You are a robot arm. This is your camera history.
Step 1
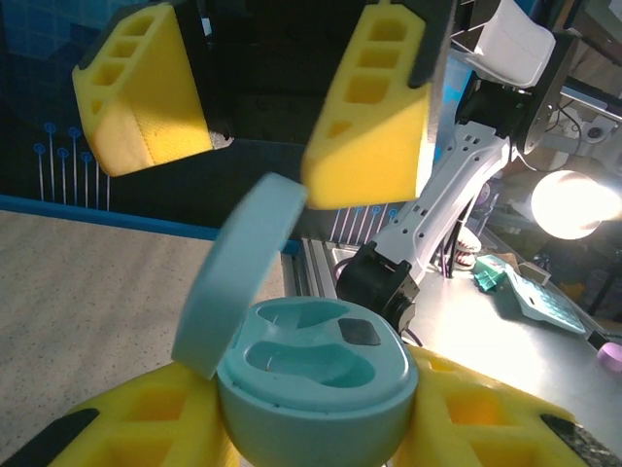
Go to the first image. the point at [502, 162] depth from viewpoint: 44.6 centimetres
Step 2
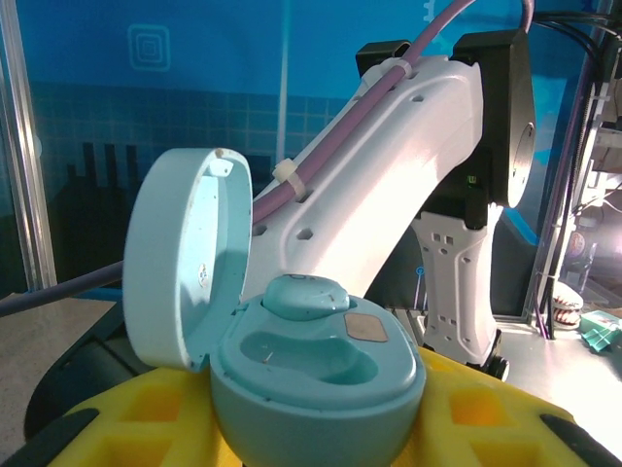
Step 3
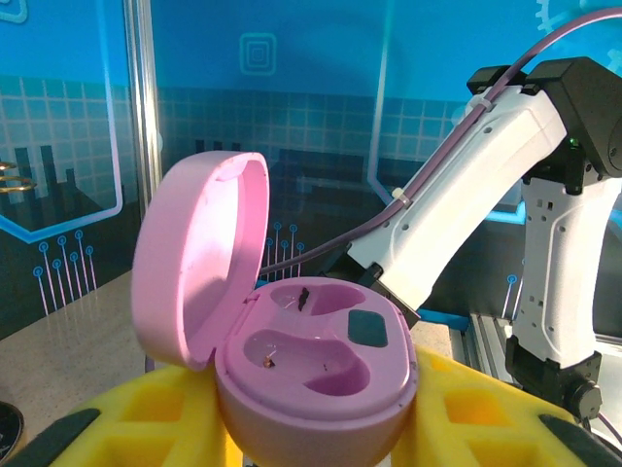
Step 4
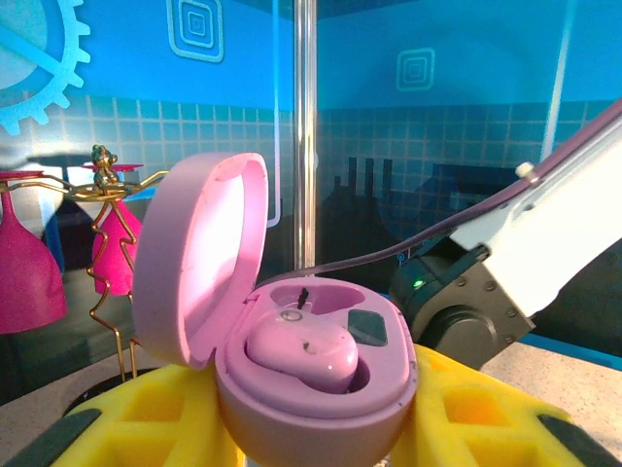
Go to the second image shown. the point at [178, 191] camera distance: 7.2 centimetres
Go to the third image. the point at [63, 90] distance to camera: 65.1 centimetres
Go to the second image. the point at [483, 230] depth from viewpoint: 27.1 centimetres
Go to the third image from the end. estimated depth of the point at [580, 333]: 71.9 centimetres
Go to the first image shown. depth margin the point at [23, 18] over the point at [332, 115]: 45.6 centimetres
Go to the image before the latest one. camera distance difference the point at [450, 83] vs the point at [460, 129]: 36.3 centimetres
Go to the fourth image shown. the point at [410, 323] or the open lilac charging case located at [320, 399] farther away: the point at [410, 323]
